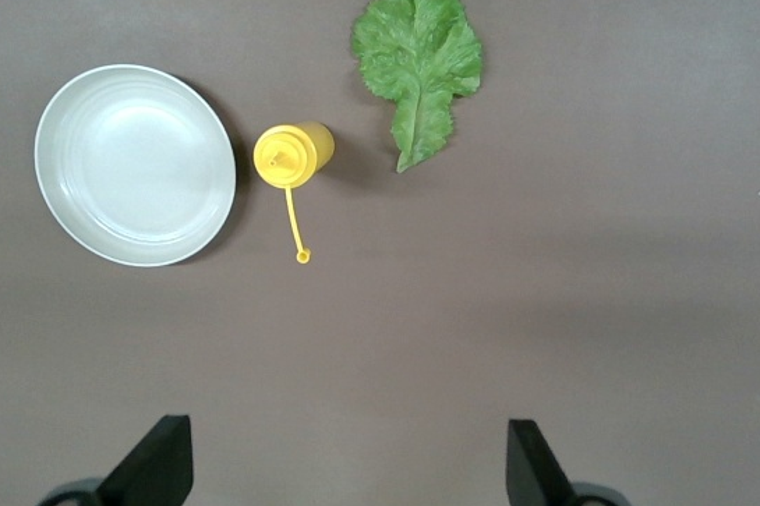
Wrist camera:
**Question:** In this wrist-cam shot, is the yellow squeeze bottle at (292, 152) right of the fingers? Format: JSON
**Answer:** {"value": false}

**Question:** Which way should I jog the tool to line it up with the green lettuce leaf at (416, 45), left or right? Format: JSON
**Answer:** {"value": "right"}

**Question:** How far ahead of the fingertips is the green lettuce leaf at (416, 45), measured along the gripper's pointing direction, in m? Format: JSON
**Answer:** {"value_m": 0.36}

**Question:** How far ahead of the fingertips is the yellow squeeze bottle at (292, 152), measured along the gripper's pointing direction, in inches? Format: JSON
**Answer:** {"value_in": 9}

